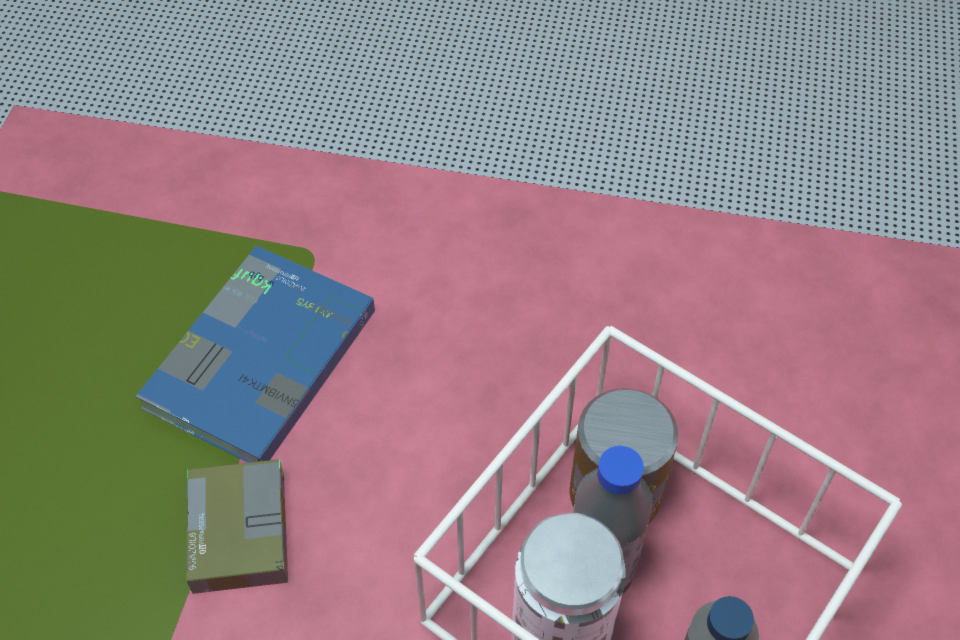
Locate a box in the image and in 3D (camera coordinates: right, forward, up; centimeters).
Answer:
(236, 526), at (-18.8, 95.1, -16.0)

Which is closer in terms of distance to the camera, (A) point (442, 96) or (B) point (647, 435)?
(B) point (647, 435)

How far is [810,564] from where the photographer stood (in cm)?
96.2

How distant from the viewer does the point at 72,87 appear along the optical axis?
238.6cm

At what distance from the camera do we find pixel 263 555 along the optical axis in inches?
36.92

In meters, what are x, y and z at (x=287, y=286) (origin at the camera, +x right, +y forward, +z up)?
(-0.170, 1.087, 0.030)

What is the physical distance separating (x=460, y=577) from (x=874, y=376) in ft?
1.316

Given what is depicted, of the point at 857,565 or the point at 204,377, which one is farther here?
the point at 204,377

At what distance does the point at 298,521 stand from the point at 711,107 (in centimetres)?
160.0

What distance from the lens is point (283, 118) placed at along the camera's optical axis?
2340mm

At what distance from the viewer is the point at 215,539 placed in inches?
37.21

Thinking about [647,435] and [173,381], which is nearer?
[647,435]

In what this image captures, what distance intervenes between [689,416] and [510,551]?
195mm

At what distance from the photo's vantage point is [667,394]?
1.049 metres

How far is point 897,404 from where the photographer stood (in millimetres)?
1044

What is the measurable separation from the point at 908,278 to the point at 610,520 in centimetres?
44.6

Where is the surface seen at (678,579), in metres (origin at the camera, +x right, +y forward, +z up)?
(0.154, 0.955, -0.201)

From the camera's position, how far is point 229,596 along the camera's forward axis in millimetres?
947
